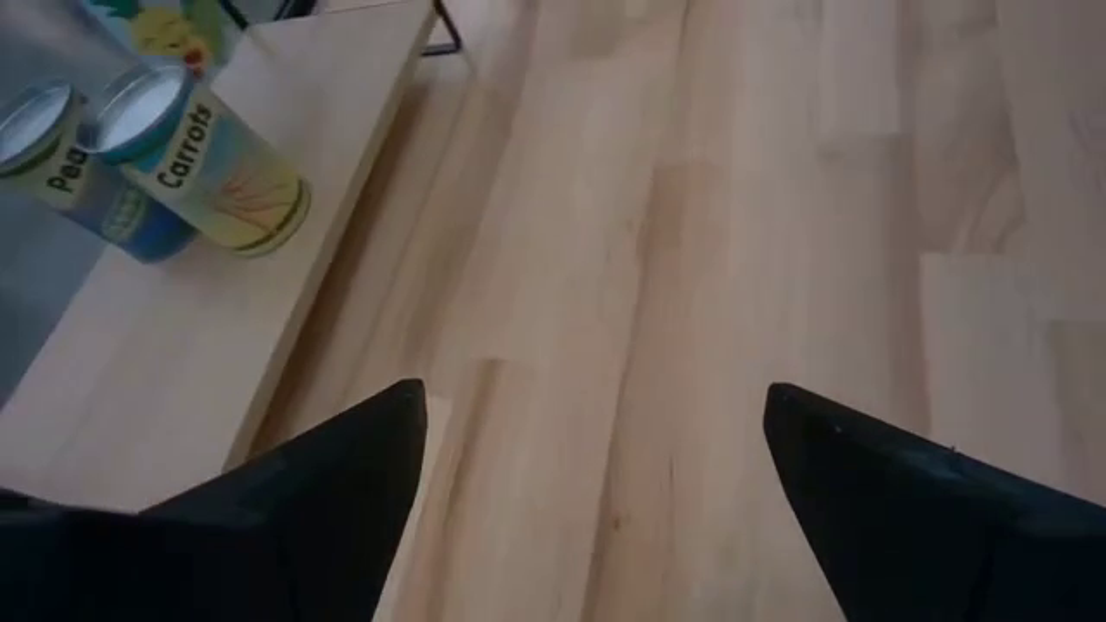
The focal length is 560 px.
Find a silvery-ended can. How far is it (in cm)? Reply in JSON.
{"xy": [166, 132], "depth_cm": 27.4}
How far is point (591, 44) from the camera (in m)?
0.421
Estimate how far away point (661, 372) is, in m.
0.290
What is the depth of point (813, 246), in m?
0.297
